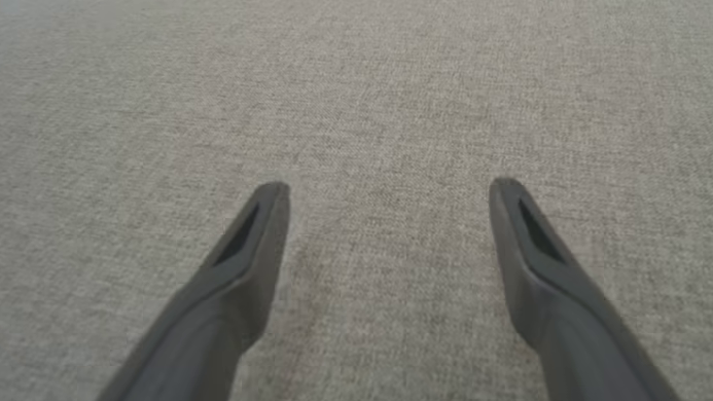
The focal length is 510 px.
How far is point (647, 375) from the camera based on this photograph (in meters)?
0.06

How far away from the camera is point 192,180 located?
15.4 centimetres

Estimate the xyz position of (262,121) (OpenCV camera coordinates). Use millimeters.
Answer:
(-31, -27, 172)

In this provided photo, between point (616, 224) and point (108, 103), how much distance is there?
0.18m

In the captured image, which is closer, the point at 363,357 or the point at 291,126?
the point at 363,357

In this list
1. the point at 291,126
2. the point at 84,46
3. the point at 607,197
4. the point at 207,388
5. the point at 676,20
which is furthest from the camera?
the point at 84,46

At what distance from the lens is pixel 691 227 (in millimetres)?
116

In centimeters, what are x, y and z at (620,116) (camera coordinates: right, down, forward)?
(8.2, -2.6, 14.9)

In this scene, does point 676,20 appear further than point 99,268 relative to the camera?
Yes

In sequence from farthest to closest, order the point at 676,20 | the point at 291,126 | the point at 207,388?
the point at 676,20 > the point at 291,126 > the point at 207,388

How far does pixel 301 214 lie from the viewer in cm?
13.7

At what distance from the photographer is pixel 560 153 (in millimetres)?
140

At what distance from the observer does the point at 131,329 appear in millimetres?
120

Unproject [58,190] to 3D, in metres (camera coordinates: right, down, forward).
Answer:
(-0.089, -0.003, 0.159)

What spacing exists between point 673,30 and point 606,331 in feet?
0.57

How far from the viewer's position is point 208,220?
0.14 m

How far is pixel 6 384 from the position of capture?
0.12 metres

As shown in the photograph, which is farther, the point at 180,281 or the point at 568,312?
the point at 180,281

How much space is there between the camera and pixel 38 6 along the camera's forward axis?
0.899ft

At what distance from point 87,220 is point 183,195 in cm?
2.6

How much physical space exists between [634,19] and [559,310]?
0.582 ft

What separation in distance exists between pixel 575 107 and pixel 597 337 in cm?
10.5

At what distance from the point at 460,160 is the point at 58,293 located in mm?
109
